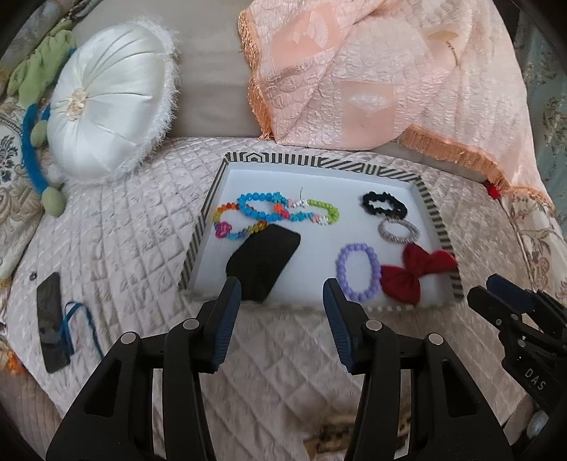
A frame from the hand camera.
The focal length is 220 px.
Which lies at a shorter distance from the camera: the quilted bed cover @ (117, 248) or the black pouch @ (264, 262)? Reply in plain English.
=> The black pouch, I think.
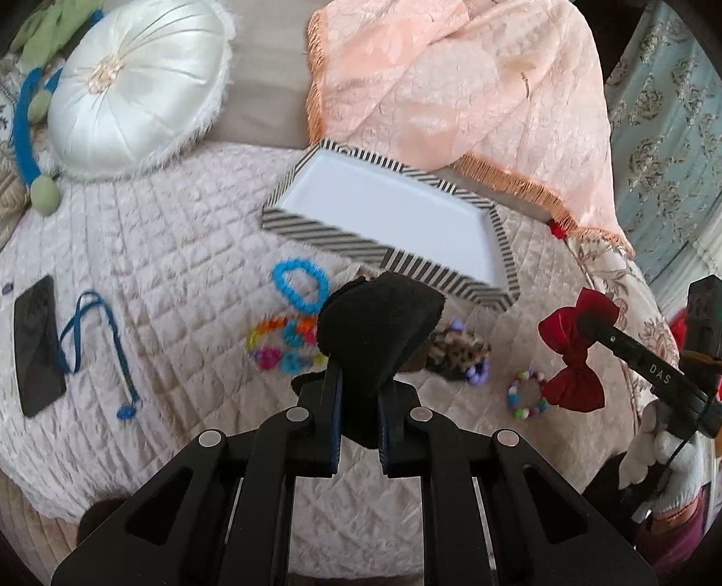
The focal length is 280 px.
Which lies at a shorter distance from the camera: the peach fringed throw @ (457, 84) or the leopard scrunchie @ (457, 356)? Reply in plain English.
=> The leopard scrunchie, I think.
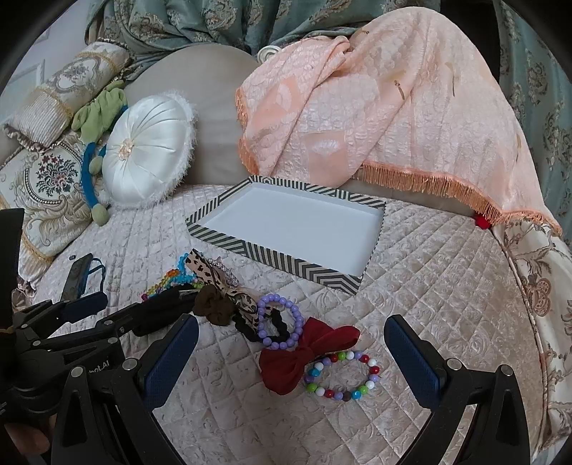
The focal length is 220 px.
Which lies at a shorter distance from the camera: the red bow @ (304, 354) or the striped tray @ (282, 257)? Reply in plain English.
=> The red bow, I think.
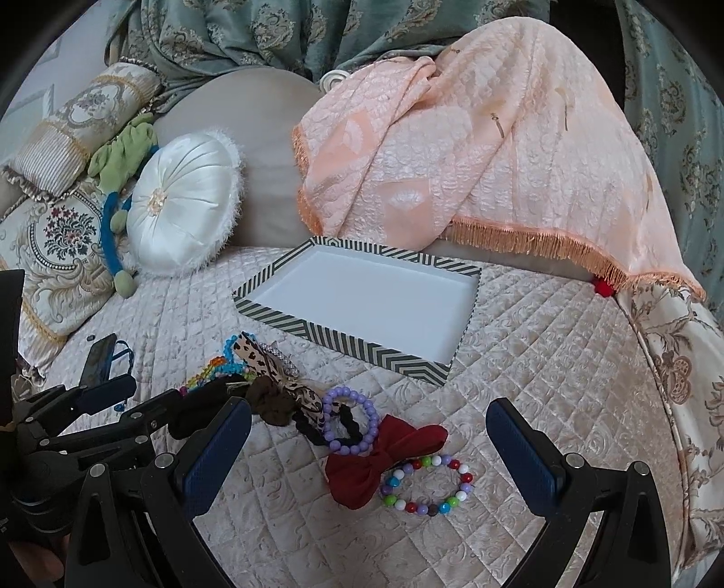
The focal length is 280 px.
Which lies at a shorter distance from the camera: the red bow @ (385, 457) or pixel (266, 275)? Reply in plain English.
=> The red bow @ (385, 457), I think.
